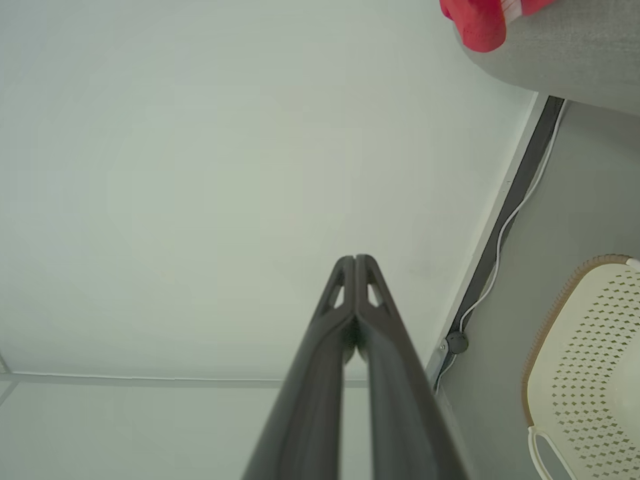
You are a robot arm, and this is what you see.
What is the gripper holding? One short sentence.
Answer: The gripper isn't holding anything.
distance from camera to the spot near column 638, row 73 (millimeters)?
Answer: 162 mm.
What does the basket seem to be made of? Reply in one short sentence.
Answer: The basket seems to be made of plastic.
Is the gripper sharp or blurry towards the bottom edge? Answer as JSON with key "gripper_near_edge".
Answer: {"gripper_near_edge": "blurry"}
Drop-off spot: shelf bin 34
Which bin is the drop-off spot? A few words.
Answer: Shelf bin 34
